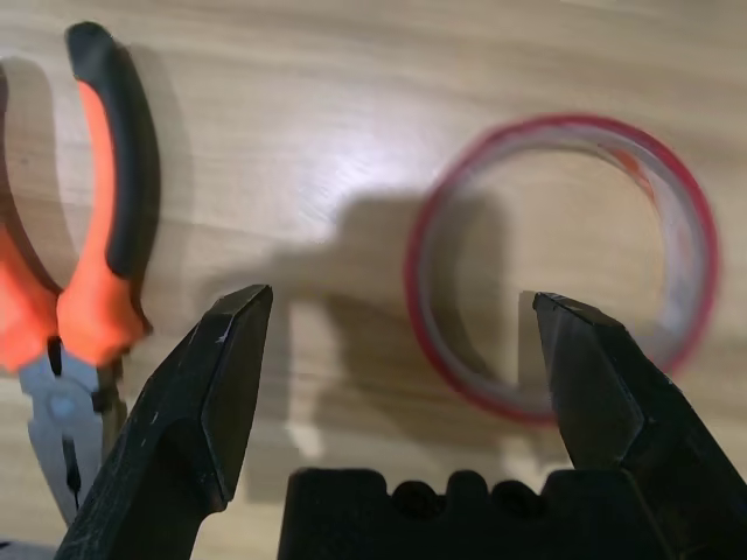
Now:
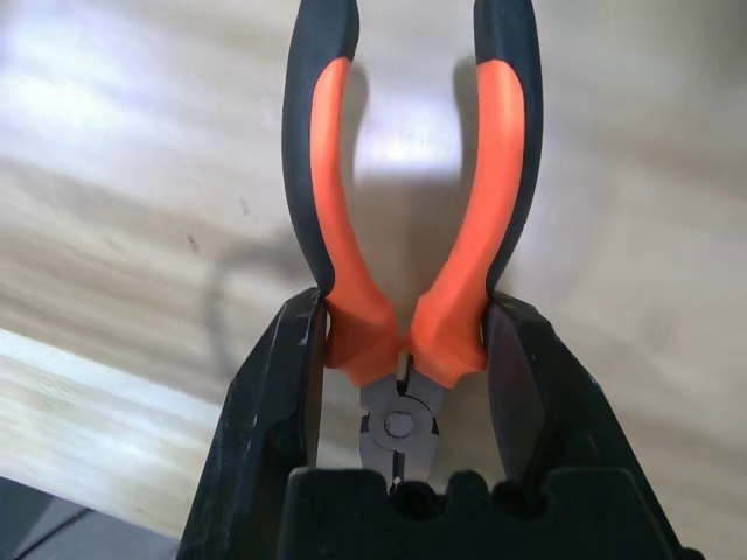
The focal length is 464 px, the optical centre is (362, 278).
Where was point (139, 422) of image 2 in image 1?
out of view
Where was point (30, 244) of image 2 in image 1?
out of view
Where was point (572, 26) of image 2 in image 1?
out of view
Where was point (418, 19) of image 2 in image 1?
out of view
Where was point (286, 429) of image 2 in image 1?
on the gripper
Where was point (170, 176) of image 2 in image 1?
out of view
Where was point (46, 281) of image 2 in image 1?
out of view
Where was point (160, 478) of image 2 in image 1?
out of view
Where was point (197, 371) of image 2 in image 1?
out of view
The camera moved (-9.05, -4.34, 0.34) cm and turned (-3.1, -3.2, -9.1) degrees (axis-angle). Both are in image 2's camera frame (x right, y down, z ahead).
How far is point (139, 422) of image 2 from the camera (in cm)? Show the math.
Same point in image 1: out of view, so can't triangulate
Estimated depth ≈ 15.6 cm
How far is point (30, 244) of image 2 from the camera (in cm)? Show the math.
Same point in image 1: out of view, so can't triangulate
Estimated depth ≈ 15.2 cm
